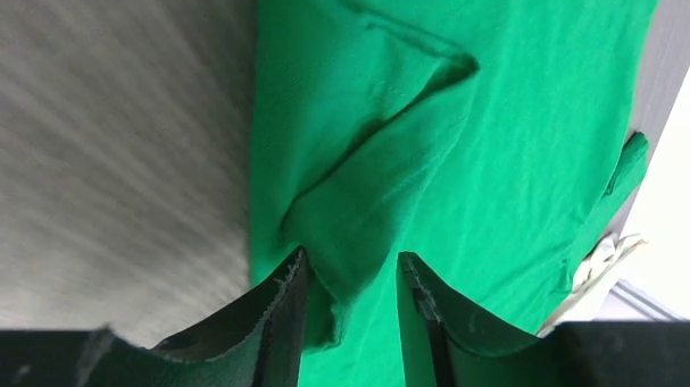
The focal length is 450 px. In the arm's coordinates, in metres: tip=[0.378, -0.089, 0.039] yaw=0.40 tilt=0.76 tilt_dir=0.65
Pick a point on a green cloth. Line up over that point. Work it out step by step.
Green cloth: pixel (446, 75)
Spot straight below the gripper: (342, 250)
Gap right in the image ≈ 0.062 m
Gap up in the image ≈ 0.041 m
Image right, in the arm's axes = (cos(yaw), sin(yaw)) = (cos(0.40), sin(0.40)) = (0.921, 0.389)
Image up, in the arm's axes = (-sin(yaw), cos(yaw)) = (-0.389, 0.921)
Move = gap right × image right + gap up × image up = 0.062 × (0.921, 0.389) + 0.041 × (-0.389, 0.921) = (0.041, 0.062) m
Goal = tip + move = (0.378, -0.089) + (0.041, 0.062) = (0.419, -0.027) m
Distance to move = √(0.041² + 0.062²) = 0.074 m
Already lined up (within 0.02 m)? 0.074 ≥ 0.02, so no
